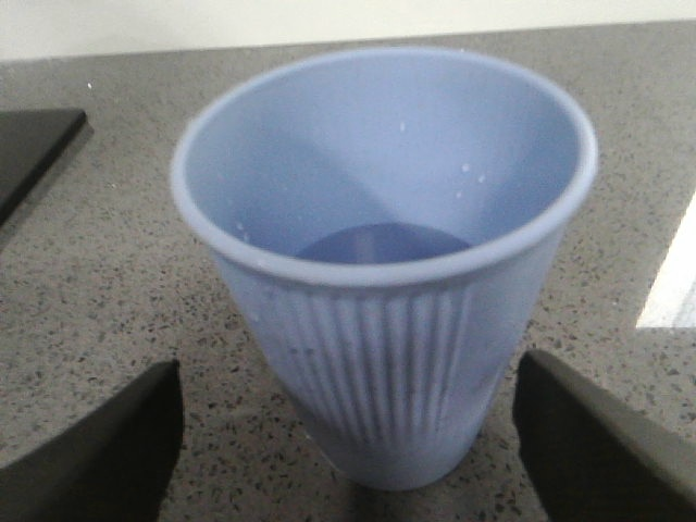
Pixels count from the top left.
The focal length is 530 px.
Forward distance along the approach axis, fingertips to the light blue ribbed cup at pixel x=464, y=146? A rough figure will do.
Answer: Looks like 4 centimetres.
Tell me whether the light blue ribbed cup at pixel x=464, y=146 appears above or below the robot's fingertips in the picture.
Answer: In the picture, the light blue ribbed cup at pixel x=464, y=146 is above the robot's fingertips.
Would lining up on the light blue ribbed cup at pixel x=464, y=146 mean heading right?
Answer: Yep
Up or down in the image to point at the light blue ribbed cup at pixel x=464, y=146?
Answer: Head up to aim at the light blue ribbed cup at pixel x=464, y=146.
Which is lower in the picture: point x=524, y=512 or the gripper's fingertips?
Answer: In the picture, point x=524, y=512 appears lower than the gripper's fingertips.
